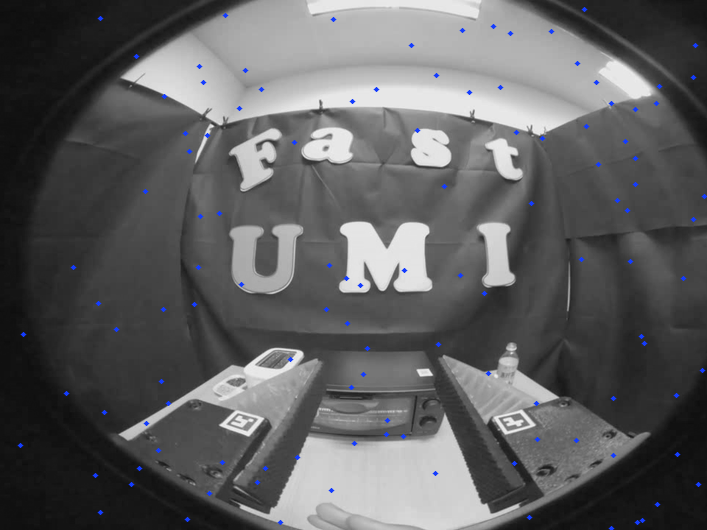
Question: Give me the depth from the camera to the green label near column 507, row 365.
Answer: 19.4 inches.

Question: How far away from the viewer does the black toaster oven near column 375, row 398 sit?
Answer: 14.8 inches.

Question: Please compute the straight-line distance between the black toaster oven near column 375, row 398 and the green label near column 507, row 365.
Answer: 15.2 inches.

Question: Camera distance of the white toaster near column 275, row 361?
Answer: 23.4 inches.

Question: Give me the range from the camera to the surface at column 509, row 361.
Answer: 19.5 inches.

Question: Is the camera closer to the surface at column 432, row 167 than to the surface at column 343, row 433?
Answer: Nope.

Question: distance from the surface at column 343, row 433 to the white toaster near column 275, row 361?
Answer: 11.6 inches.

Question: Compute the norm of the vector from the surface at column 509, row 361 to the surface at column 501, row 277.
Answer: 17.9 inches.

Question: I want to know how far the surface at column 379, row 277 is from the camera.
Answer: 35.1 inches.

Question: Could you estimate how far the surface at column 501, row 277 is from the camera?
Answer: 32.9 inches.

